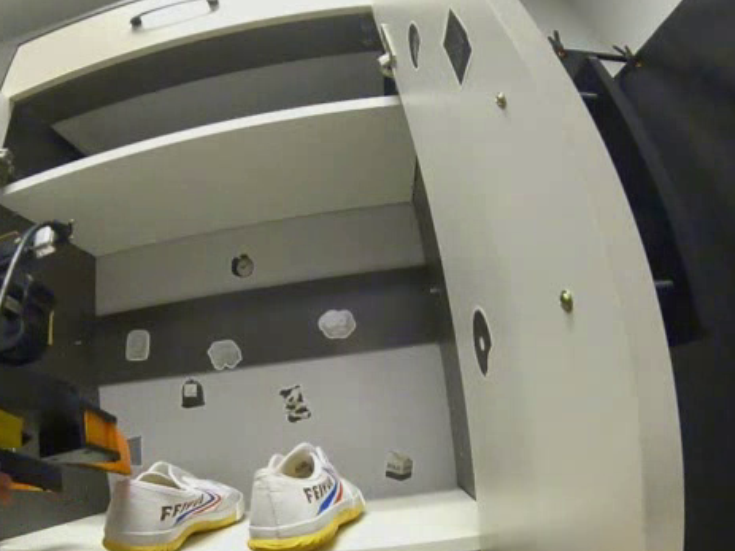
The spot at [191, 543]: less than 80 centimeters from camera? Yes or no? Yes
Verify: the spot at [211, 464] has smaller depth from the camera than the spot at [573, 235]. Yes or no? No
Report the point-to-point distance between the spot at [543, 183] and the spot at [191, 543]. 46.0 centimeters
